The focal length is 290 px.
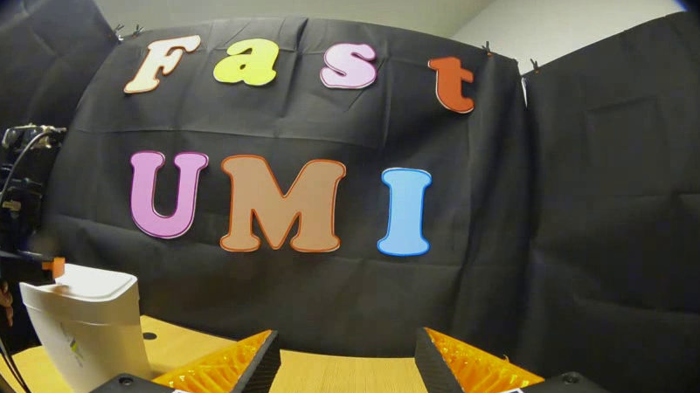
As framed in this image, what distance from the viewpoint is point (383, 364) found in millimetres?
649

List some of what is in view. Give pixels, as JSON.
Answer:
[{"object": "white desktop bin", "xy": [86, 327]}]

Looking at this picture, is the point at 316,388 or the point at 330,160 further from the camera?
the point at 330,160

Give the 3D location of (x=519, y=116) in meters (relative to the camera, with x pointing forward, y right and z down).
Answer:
(0.937, 0.647, -0.369)

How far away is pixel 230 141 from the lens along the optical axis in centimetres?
85.5

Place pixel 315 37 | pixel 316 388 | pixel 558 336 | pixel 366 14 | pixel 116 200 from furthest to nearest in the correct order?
pixel 366 14 → pixel 315 37 → pixel 116 200 → pixel 558 336 → pixel 316 388

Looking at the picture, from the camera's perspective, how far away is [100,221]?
2.434 ft

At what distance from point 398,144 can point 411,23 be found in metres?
1.848

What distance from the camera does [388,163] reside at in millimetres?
881

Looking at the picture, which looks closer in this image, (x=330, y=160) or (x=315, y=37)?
(x=330, y=160)

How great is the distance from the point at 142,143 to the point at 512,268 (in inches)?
53.50

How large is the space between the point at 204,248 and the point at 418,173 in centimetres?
69.9

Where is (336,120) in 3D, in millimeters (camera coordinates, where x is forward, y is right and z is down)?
(893, -42, -276)

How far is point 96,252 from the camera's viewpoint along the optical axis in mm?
671

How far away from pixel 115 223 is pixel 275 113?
70.7cm

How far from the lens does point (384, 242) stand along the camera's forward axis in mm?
817

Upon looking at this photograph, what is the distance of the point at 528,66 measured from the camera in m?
1.128

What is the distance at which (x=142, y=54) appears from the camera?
37.33 inches
